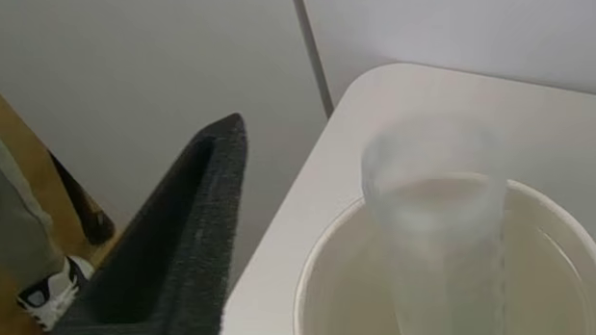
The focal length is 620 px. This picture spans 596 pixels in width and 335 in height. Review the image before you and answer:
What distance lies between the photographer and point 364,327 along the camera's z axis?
17.9cm

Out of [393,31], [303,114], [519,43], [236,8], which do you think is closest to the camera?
[519,43]

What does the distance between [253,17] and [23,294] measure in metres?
0.876

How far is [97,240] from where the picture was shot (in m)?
1.329

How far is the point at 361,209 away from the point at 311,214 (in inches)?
4.59

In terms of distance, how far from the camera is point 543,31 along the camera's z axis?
29.3cm

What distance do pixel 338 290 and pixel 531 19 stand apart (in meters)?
0.185

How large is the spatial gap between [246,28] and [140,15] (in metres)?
0.098

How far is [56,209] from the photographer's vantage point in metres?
1.392

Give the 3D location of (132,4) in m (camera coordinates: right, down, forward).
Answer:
(-0.117, -0.118, 0.462)

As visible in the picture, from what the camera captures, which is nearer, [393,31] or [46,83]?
[393,31]

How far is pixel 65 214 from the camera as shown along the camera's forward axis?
1.380m

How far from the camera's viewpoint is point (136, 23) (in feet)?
1.568

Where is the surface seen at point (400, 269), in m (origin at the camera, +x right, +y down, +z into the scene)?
(0.030, 0.029, 0.178)

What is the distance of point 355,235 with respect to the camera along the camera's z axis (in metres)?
0.188

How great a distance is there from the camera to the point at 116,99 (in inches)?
23.37

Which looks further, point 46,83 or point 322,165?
point 46,83

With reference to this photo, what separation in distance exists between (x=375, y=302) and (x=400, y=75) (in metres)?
0.189

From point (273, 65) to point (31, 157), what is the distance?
4.001 feet

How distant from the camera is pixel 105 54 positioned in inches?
21.15

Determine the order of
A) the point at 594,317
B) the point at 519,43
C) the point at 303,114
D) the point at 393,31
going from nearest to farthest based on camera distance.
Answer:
the point at 594,317
the point at 519,43
the point at 393,31
the point at 303,114

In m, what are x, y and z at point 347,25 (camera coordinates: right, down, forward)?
(0.029, -0.082, 0.354)

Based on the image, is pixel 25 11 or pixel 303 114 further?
pixel 25 11
